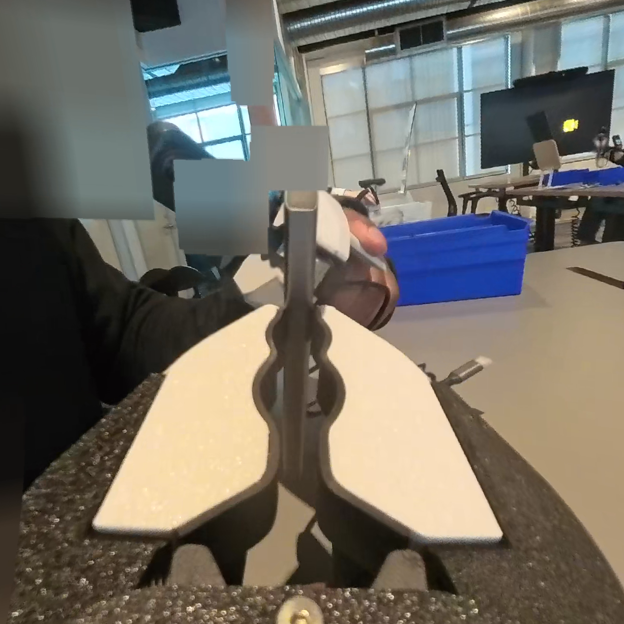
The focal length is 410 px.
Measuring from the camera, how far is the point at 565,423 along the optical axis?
0.963 ft

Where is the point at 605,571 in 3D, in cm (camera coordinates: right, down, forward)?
(4.1, 3.7, 5.7)

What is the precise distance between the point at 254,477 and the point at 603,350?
43.3cm

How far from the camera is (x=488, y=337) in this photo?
18.21 inches

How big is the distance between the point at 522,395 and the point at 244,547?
324mm

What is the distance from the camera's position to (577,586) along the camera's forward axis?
55mm

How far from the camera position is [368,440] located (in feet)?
0.249

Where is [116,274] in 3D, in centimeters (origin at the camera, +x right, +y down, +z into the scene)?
(-21.6, -3.7, 44.8)

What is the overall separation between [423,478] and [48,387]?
342mm

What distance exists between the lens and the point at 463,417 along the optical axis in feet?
0.274

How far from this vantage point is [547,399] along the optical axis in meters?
0.327

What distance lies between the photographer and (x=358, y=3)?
15.921ft

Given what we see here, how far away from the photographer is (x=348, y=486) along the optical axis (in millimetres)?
67

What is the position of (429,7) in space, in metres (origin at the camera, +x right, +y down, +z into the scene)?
(1.313, -3.377, 4.906)

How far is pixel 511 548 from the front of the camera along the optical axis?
0.059 metres
